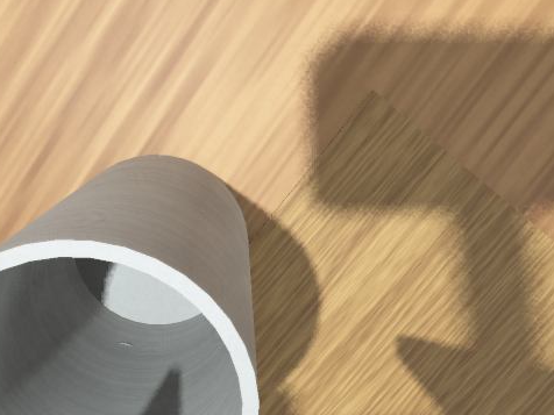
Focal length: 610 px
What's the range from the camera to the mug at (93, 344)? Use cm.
I'd estimate 19.3 cm.
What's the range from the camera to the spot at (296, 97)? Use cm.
I'd estimate 21.4 cm.
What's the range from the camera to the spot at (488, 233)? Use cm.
I'd estimate 22.8 cm.
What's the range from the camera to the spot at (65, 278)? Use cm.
I'd estimate 20.3 cm.
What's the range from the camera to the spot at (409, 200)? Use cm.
I'd estimate 22.3 cm.
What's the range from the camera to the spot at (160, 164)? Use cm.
I'd estimate 19.2 cm.
